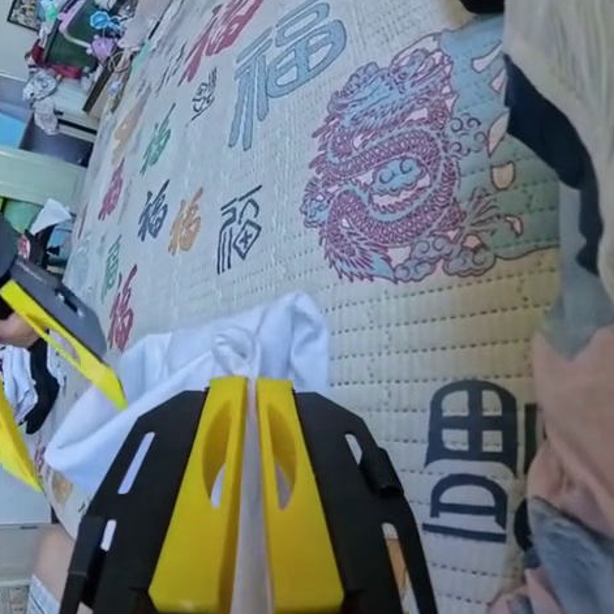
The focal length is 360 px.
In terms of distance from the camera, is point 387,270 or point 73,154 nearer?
point 387,270

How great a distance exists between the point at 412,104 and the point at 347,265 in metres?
0.099

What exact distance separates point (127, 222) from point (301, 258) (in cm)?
38.7

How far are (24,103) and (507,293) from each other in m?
3.157

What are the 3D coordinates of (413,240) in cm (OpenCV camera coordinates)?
(5.0, -3.2, 17.2)

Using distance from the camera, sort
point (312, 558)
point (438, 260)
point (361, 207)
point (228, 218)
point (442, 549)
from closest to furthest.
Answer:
point (312, 558) → point (442, 549) → point (438, 260) → point (361, 207) → point (228, 218)

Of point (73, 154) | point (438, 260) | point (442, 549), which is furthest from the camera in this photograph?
point (73, 154)

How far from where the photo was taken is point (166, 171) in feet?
1.373

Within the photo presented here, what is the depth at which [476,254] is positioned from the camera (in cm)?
15.1

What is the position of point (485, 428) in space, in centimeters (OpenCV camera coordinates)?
(7.2, 4.4, 13.1)

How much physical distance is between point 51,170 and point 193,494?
9.528 feet

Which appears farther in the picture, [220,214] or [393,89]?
[220,214]

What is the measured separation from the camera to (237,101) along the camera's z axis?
0.330 metres

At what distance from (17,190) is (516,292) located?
9.153 feet

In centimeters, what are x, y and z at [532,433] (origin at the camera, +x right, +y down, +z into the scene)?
(8.6, 4.2, 12.0)

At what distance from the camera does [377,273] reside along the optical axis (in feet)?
0.596

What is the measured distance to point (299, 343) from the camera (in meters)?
0.188

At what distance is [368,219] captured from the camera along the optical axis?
193 millimetres

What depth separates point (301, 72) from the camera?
26.7 cm

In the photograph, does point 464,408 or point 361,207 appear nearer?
point 464,408

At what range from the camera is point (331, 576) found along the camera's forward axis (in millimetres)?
54

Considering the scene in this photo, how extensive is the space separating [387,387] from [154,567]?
12.9cm

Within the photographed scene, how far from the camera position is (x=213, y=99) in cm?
37.7
